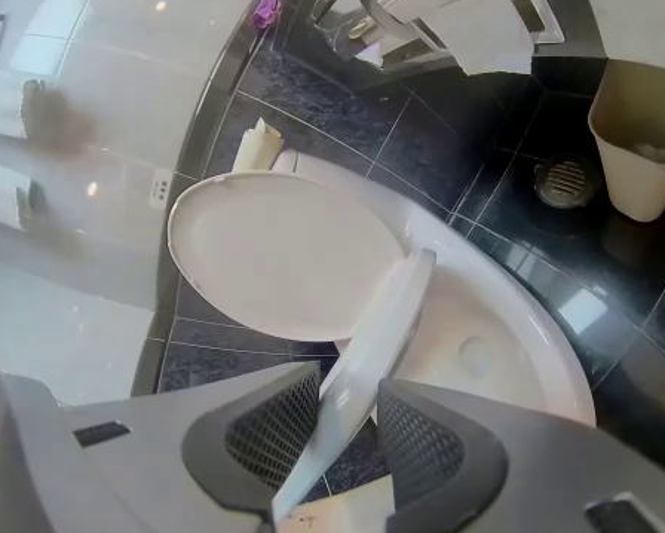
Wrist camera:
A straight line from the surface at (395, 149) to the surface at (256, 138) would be 39.4 cm long.
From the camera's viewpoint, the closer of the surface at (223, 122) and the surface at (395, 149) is the surface at (223, 122).
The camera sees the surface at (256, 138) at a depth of 41.7 cm.
